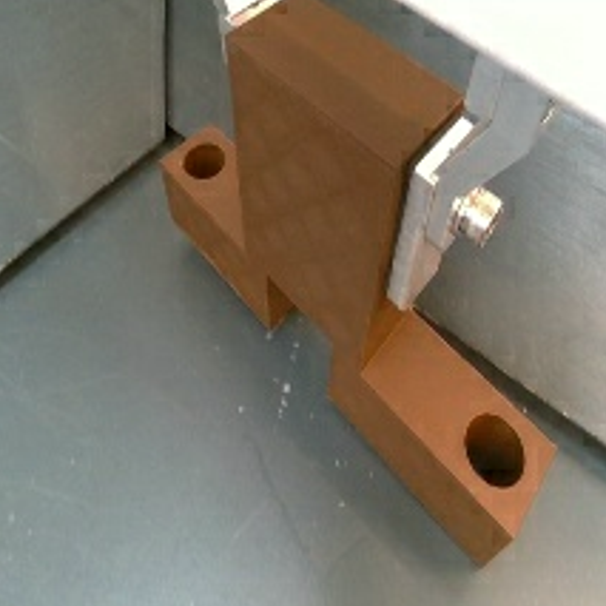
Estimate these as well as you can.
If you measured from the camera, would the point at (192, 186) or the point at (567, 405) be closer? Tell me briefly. It looks like the point at (567, 405) is nearer.
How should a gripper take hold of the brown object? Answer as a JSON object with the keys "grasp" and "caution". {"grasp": "grip the upright middle part across its two flat opposite faces", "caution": "keep clear of the metal bracket and bolt beside it"}
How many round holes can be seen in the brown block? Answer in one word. Two
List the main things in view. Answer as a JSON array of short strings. ["brown block with feet", "grey metal bracket", "bolt", "grey surface", "grey panels"]
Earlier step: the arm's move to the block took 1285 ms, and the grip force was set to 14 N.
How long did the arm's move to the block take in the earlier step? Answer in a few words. 1285 ms
